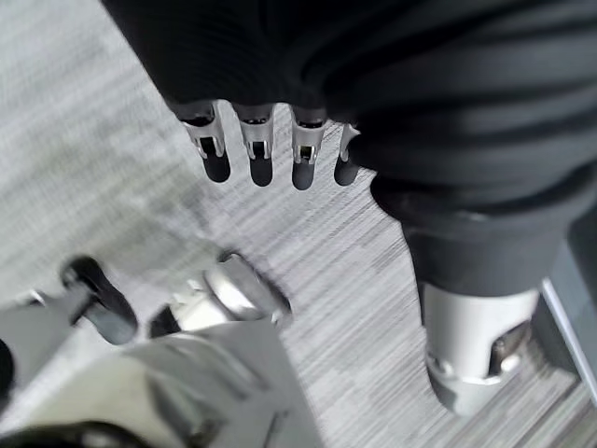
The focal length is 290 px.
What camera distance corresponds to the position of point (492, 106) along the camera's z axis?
0.044 meters

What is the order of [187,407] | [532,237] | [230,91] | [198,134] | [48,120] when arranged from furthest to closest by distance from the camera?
[48,120] → [187,407] → [198,134] → [230,91] → [532,237]

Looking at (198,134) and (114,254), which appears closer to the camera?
(198,134)

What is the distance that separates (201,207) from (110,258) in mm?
201

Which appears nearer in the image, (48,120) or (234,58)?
(234,58)

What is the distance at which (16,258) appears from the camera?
0.543 meters

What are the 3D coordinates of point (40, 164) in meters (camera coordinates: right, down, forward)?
(-0.489, -0.141, 0.540)

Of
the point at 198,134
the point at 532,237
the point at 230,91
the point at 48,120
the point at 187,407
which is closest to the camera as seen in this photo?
the point at 532,237

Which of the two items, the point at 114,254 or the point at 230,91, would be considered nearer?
the point at 230,91

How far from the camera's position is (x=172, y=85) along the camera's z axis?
93mm

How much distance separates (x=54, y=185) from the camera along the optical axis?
54.7 cm

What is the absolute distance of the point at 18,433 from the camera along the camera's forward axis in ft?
0.430

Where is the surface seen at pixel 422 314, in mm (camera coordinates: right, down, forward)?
(36, 22, 89)

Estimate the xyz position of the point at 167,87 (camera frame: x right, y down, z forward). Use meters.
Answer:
(-0.045, -0.050, 0.095)

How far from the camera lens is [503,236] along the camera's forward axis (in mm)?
59

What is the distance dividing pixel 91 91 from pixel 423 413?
1.046 metres

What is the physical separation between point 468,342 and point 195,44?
0.106 m

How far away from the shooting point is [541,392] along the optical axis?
2.869ft

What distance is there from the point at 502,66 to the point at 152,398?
211mm

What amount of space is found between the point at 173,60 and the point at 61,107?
65.3 cm

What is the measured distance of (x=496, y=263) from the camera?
63mm

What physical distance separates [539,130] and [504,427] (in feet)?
3.673

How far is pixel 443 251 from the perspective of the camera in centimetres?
6.5
